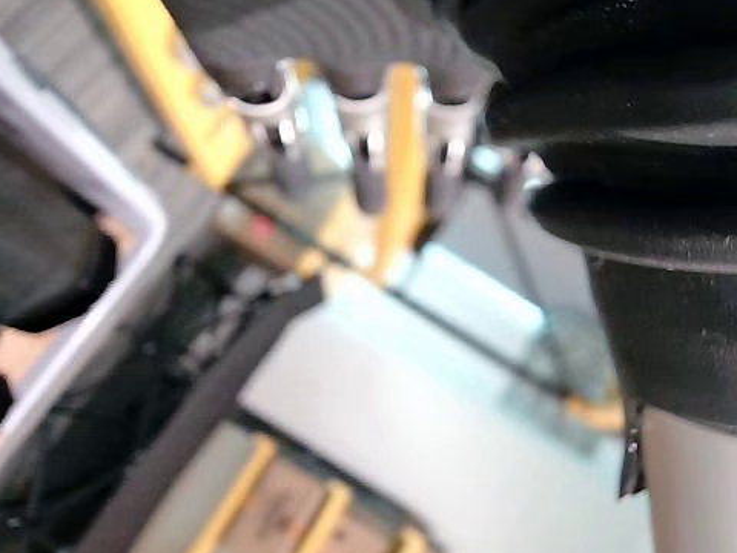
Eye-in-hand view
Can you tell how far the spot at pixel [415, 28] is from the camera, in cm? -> 8.6 cm.
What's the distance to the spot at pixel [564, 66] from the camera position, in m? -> 0.062 m.
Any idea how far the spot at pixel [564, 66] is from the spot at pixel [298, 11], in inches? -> 1.9 in.
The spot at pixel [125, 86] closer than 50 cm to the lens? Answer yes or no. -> No.
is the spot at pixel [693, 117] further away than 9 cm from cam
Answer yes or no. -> No.
